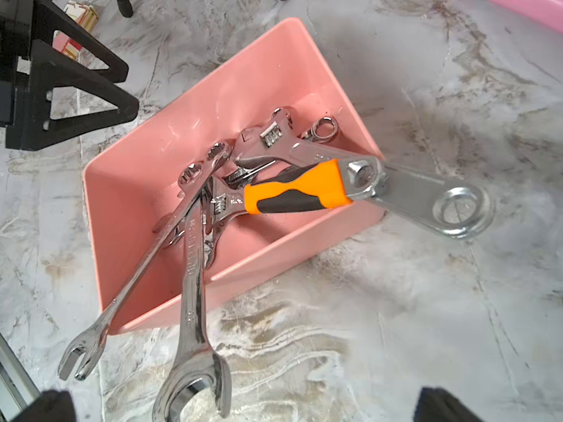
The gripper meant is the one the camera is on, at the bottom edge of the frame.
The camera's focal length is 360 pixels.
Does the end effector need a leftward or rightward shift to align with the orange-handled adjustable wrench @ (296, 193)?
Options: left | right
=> right
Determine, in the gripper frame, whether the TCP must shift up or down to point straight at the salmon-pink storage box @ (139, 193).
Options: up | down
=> down
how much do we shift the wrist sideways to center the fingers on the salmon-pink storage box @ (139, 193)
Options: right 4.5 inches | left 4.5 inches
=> left 4.5 inches
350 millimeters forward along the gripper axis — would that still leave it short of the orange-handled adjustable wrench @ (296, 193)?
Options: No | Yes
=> No
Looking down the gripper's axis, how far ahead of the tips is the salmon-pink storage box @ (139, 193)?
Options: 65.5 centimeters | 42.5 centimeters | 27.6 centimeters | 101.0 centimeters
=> 27.6 centimeters
